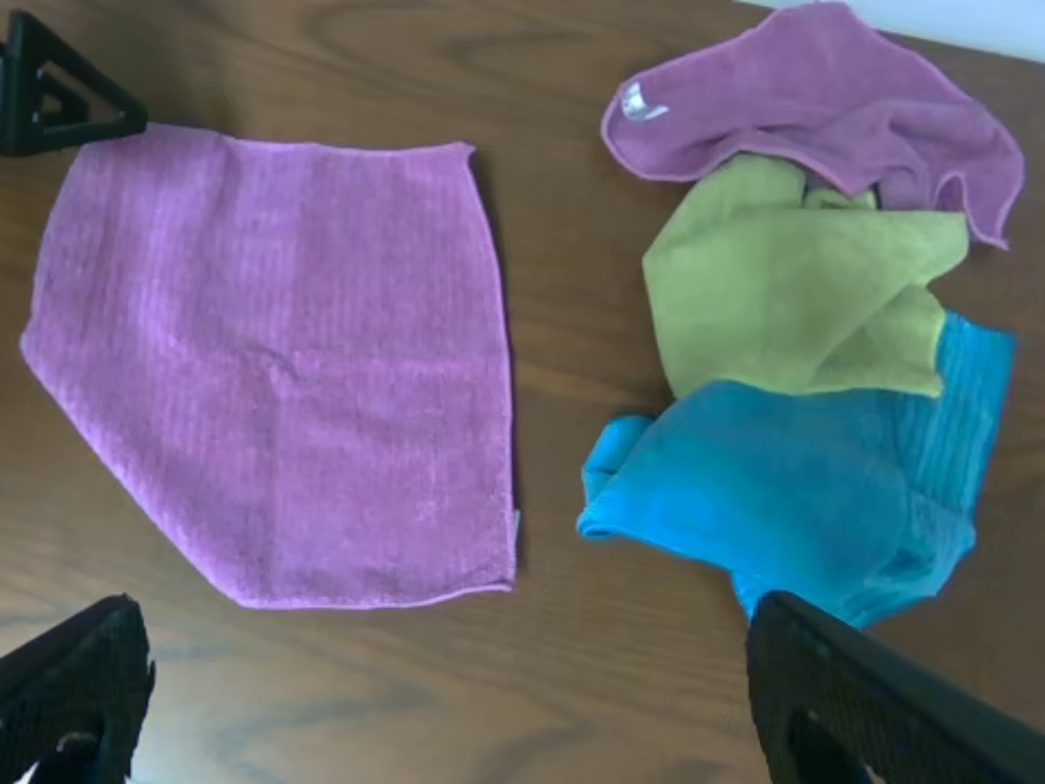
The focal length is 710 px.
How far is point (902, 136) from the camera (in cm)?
45.0
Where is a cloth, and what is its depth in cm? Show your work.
Location: (266, 334)
Edge pixels: (31, 366), (508, 366)
Span in pixels = 508 − 31 = 477 px
Physical span ≈ 28.2 cm
Distance = focal length × physical span ÷ span in pixels = 710 × 28.2 ÷ 477 = 42.0 cm
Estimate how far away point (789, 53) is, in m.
0.499
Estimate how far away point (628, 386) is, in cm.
43.6
